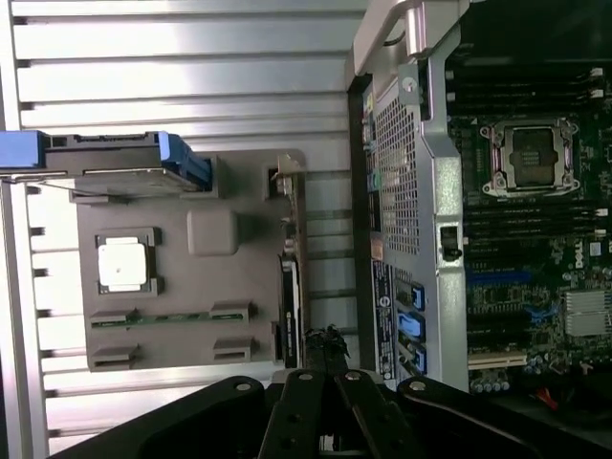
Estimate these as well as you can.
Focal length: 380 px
the spot at pixel (32, 153) depth (from camera) (centimetres) ... 20
viewer distance to the spot at pixel (360, 98) (centimetres) ... 36
the spot at pixel (404, 129) vs the spot at pixel (37, 349) farther ... spot at pixel (37, 349)
the spot at pixel (189, 192) depth estimate (centimetres) ... 33
